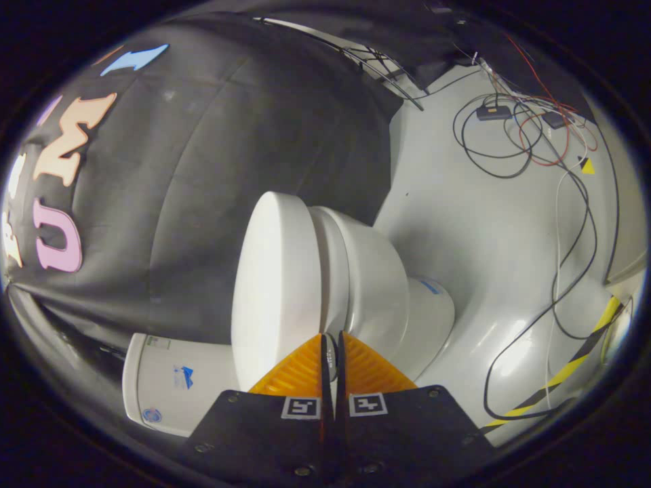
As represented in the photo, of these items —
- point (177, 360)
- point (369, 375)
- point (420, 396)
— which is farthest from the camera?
point (177, 360)

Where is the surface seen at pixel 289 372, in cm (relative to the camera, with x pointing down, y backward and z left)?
(7.3, -9.2, 1.8)

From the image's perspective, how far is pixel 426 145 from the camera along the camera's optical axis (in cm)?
56.9

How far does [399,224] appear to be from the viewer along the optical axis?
0.625m

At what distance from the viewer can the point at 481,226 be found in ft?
1.207

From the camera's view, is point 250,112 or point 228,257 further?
point 228,257

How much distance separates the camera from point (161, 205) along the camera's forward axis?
0.507 meters

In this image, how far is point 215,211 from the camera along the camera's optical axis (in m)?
0.578

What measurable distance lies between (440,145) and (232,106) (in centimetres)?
59.3

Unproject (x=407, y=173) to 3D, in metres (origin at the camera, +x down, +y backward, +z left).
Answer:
(-0.258, -0.642, -0.257)

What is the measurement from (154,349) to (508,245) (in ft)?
2.610

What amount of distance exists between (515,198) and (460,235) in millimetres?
159

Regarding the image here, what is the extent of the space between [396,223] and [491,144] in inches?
15.19

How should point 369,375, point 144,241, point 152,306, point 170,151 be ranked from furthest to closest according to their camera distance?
1. point 152,306
2. point 144,241
3. point 170,151
4. point 369,375

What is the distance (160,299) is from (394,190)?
921 mm

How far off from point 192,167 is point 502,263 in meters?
0.762

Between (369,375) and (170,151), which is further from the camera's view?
(170,151)

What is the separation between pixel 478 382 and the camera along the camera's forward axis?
0.238 meters

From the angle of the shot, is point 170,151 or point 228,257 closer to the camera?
point 170,151

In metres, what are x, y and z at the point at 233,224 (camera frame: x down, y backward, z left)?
(-0.067, -0.613, 0.270)

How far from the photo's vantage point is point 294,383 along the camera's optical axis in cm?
8.3

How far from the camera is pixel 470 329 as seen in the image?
0.315 meters

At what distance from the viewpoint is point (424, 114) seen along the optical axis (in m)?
0.584
